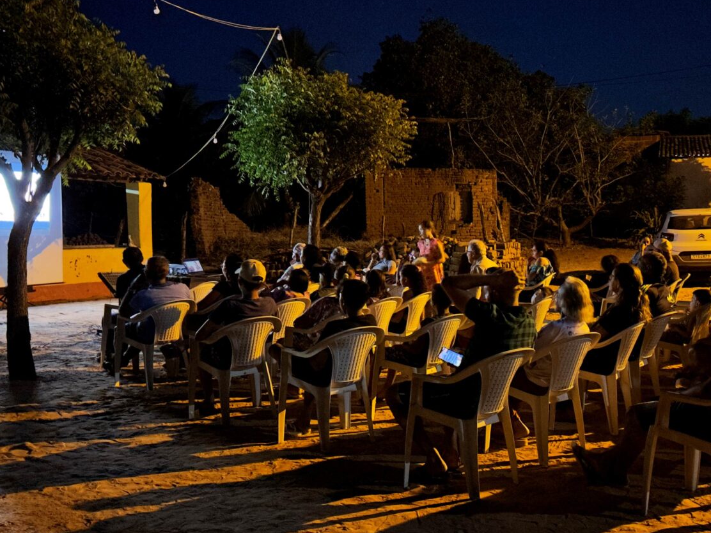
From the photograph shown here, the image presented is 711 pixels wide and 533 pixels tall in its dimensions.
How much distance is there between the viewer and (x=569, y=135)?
24.2 metres

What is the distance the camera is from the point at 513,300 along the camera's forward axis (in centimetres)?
487

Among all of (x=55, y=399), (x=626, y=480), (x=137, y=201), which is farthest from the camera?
(x=137, y=201)

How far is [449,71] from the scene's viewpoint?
2923 centimetres

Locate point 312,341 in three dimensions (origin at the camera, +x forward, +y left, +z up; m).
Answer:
(6.10, 0.31, -0.57)

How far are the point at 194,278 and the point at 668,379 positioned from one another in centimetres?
733

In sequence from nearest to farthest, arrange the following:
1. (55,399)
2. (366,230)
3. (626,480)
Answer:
(626,480) < (55,399) < (366,230)

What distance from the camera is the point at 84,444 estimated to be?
602 centimetres

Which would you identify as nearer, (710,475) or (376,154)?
(710,475)

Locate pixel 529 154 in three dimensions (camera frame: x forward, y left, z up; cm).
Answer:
(2478, -551, 357)

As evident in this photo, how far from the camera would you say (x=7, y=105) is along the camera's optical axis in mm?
8157

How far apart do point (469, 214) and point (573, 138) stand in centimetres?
424

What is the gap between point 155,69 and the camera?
9.23 m

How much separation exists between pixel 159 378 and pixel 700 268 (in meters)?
11.4

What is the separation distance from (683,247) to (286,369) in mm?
11993

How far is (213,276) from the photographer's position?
50.0 feet

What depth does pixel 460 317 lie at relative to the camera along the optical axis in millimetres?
6045

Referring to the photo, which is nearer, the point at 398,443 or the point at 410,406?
the point at 410,406

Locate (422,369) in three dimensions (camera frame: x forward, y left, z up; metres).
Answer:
(5.84, -0.50, -0.76)

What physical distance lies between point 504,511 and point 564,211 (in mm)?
23960

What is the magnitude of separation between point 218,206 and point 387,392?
17.9 meters

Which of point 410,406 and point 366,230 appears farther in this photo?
point 366,230

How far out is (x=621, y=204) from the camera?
26.9m
